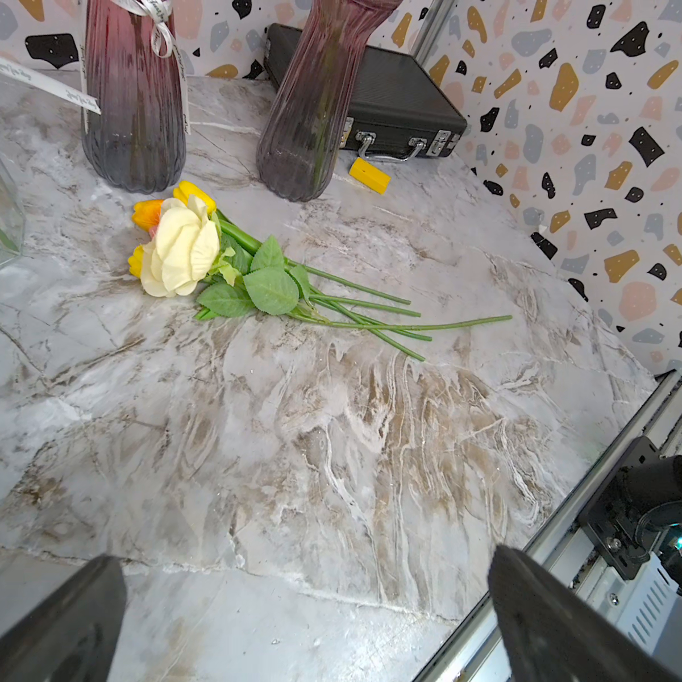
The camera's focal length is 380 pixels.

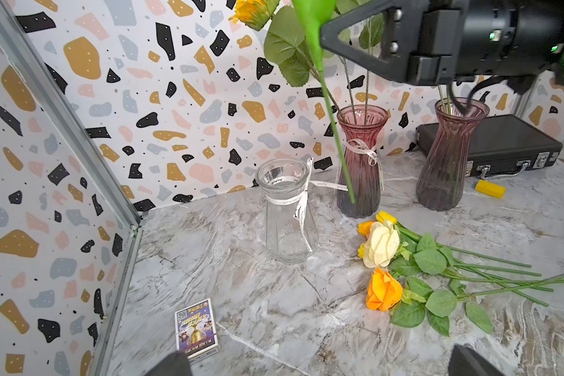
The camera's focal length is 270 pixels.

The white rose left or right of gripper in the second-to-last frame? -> Left.
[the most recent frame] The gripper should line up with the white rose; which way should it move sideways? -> Right.
